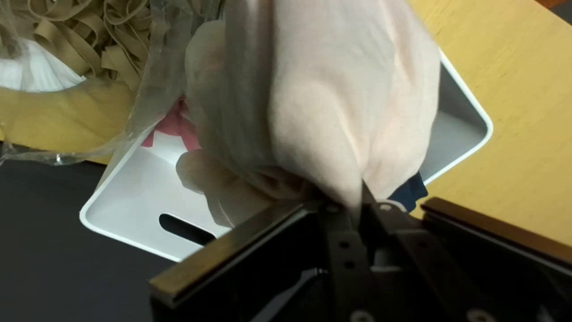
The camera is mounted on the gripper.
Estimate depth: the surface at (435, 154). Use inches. 15.5 inches.
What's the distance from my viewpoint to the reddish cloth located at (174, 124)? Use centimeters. 45.4 centimeters.
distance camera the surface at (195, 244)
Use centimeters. 45.5 centimeters.
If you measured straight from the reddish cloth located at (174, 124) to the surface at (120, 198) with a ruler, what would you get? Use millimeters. 118 millimeters.
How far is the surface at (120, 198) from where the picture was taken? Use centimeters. 40.7 centimeters.
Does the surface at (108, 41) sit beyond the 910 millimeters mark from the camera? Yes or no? No.
